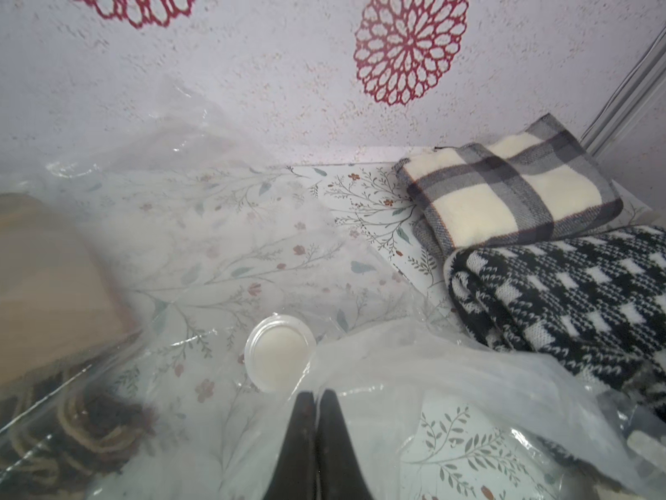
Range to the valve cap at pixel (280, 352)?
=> 25.9 cm
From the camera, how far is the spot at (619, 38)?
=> 46.9 cm
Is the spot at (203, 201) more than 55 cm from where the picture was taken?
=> Nope
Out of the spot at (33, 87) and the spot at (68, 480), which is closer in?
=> The spot at (68, 480)
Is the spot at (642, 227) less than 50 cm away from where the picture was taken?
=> Yep
